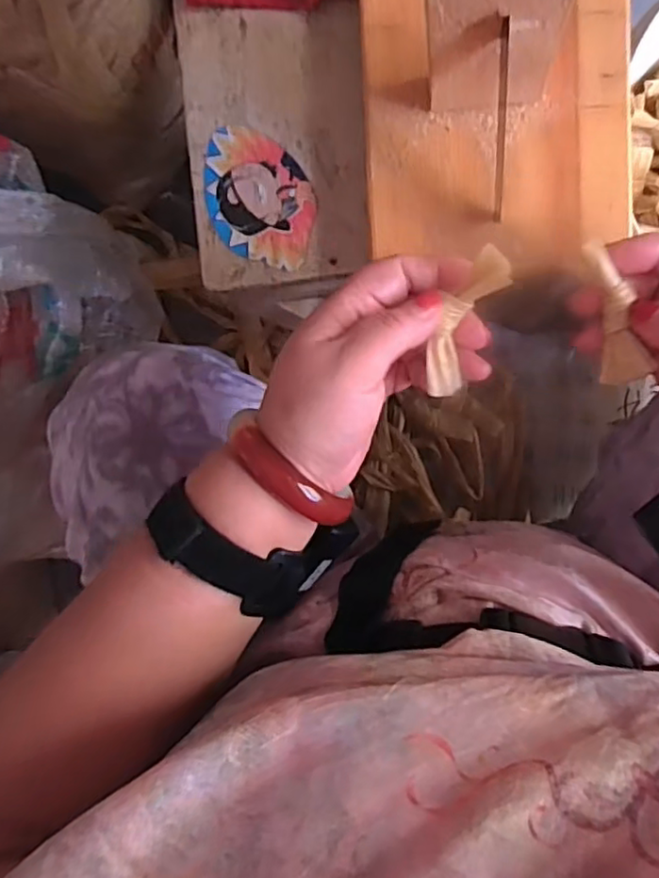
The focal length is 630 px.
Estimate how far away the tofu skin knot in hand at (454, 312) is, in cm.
30.3
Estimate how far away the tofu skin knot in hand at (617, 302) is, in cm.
30.0
